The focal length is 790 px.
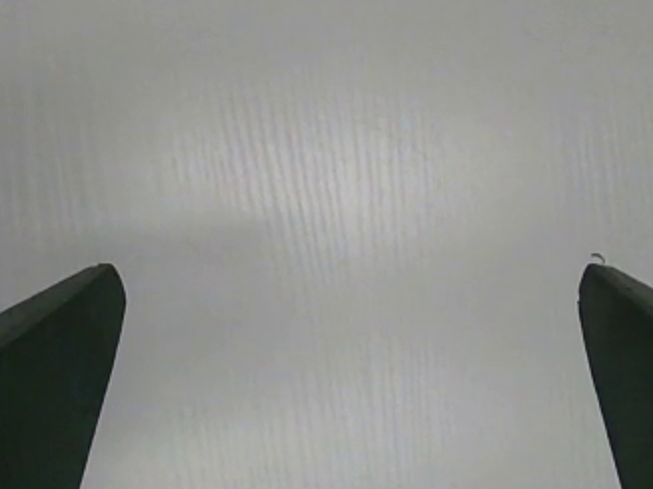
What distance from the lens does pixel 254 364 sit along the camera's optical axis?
11.83 inches

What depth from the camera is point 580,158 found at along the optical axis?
1.096 ft

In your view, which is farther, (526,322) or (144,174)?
(526,322)

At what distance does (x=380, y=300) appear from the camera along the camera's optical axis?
0.313m

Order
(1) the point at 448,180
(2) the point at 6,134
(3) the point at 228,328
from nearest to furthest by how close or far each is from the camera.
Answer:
(2) the point at 6,134
(3) the point at 228,328
(1) the point at 448,180

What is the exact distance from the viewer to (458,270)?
32.2 cm

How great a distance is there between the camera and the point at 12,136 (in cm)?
27.1

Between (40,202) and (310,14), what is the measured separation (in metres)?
0.122

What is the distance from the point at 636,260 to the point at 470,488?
0.405ft

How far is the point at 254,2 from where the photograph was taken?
29.1cm

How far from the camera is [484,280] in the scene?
325 mm

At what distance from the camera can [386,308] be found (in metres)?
0.314

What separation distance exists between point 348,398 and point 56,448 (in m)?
0.200

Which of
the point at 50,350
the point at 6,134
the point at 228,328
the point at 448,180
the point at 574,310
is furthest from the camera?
the point at 574,310

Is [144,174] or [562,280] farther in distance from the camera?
[562,280]

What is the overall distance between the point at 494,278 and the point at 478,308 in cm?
1.4

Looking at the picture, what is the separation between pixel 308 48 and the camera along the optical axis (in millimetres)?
298

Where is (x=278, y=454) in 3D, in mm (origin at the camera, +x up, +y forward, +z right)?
(-81, 306, -20)

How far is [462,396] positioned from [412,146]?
0.346 ft

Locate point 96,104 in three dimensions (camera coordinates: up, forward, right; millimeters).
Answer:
(50, 278, -84)

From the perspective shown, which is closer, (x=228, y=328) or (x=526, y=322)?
(x=228, y=328)

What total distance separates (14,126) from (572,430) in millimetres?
259

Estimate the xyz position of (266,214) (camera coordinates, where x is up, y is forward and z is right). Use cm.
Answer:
(1.2, 29.8, -2.5)
